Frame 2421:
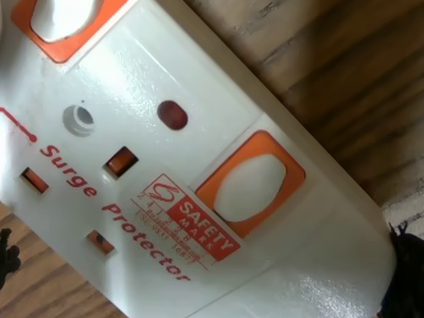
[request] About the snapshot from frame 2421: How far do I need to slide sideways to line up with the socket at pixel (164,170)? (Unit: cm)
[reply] Left 0.7 centimetres
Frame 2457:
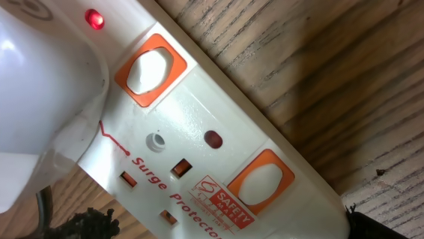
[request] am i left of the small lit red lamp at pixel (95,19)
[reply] No
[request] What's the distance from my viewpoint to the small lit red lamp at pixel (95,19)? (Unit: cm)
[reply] 7.9 centimetres
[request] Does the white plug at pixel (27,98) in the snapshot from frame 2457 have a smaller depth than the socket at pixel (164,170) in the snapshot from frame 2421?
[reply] Yes
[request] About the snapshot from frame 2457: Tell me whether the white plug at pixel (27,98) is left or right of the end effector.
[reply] Left
